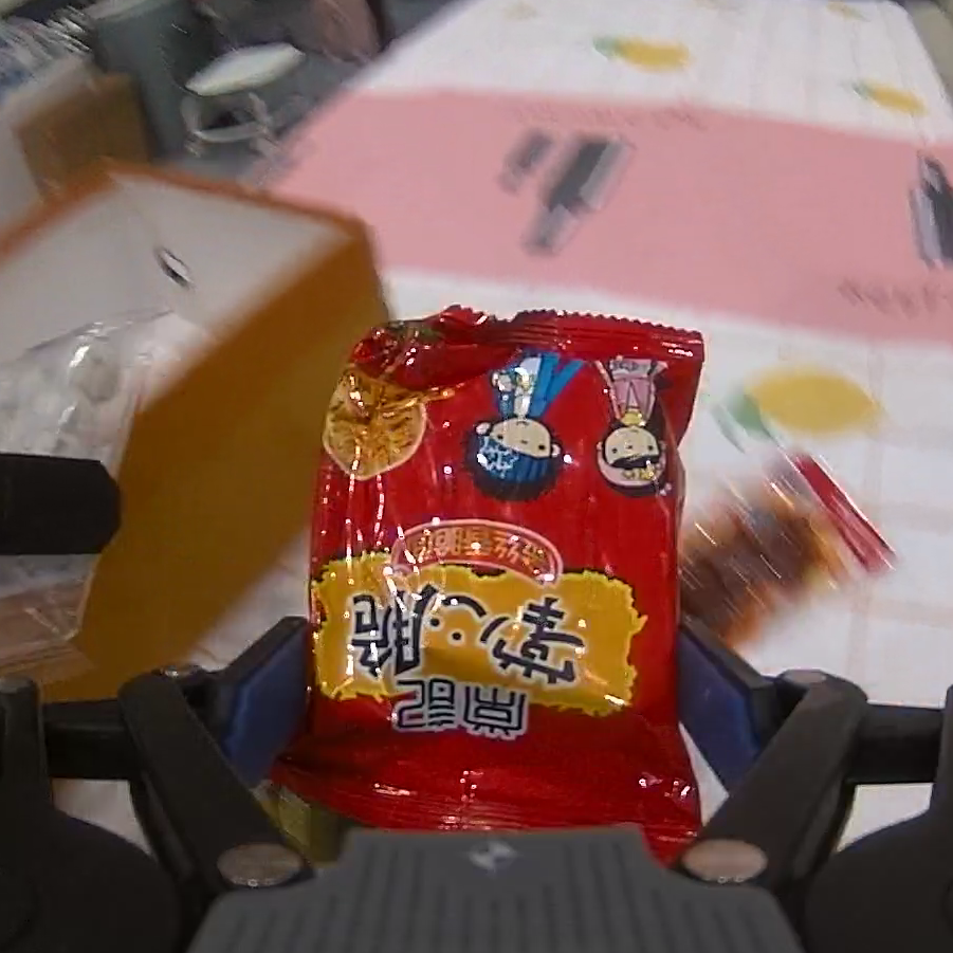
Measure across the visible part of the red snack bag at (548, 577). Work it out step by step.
Real span ≈ 6.4 cm
Opposite edges: (313, 554), (677, 591)
Span in pixels = √((677 − 313)² + (591 − 554)²) = 366 px
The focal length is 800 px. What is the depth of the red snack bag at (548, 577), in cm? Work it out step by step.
Distance = focal length × real span / span in pixels = 800 × 6.4 / 366 = 14.0 cm
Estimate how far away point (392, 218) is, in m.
0.534
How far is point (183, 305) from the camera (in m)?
0.455
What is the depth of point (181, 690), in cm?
9.1
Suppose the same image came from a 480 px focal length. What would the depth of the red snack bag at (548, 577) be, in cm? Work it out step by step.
Distance = focal length × real span / span in pixels = 480 × 6.4 / 366 = 8.4 cm
